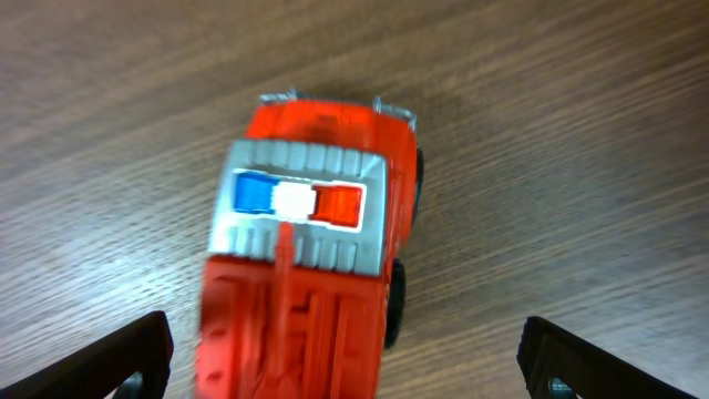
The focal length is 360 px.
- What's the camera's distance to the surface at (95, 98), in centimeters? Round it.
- 16cm or so.
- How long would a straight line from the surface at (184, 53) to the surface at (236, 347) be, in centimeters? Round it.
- 13cm
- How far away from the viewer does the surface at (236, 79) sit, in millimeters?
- Roughly 152mm from the viewpoint.
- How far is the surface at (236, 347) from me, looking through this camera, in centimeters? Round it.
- Its depth is about 8cm.
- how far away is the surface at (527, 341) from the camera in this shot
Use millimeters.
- The depth is 91mm.
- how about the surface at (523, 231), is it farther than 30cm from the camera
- no
